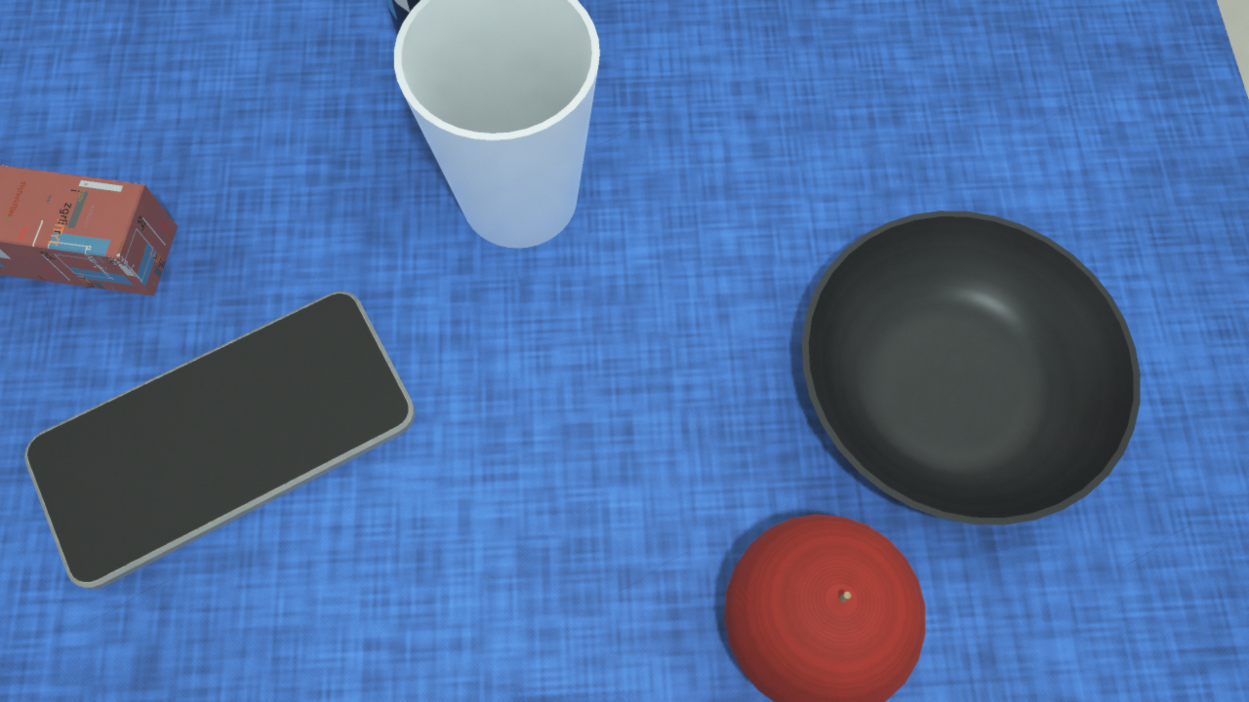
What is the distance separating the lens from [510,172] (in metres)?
0.446

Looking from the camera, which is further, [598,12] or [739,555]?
[598,12]

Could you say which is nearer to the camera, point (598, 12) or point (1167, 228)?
point (1167, 228)

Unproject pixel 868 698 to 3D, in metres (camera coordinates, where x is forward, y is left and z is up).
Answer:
(0.401, -0.091, -0.129)

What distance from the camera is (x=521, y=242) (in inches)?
20.52

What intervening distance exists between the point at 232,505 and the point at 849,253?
0.296 meters

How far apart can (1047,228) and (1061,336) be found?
2.58 inches

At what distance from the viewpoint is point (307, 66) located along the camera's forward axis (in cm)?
56.6

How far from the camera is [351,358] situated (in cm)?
49.7

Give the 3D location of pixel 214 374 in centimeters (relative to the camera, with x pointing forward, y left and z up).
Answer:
(49.3, 18.7, -1.1)

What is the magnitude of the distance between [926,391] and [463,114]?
0.251 meters

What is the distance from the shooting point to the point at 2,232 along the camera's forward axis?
48.1cm

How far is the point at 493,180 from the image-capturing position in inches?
17.87

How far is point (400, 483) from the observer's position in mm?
484

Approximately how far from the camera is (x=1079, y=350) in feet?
1.620

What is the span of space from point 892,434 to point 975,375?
0.165 ft

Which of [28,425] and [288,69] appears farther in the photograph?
[288,69]
